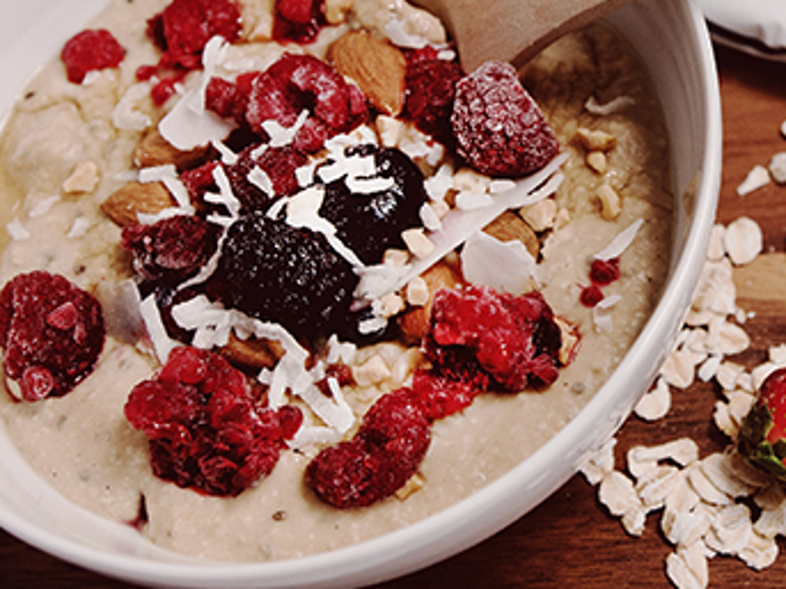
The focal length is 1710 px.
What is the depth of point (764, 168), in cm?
34.4
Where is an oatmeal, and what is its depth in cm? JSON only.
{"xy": [308, 241], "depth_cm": 28.3}
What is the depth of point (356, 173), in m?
0.288
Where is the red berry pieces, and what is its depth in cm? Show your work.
Pixel: (207, 425)
Opposite edges: (138, 383), (273, 464)
Size in the image = sqrt((273 - 138)**2 + (464 - 383)**2) = 157 px
True size ~ 2.6 cm
Distance from the camera = focal length * true size / size in the image = 1710 * 2.6 / 157 = 28.3 cm
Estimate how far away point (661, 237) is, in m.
0.298
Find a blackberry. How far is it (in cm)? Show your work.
Pixel: (289, 280)
Opposite edges: (225, 239), (370, 335)
Size in the image = sqrt((370 - 225)**2 + (335 - 239)**2) = 174 px
True size ~ 2.9 cm
Distance from the camera = focal length * true size / size in the image = 1710 * 2.9 / 174 = 28.5 cm
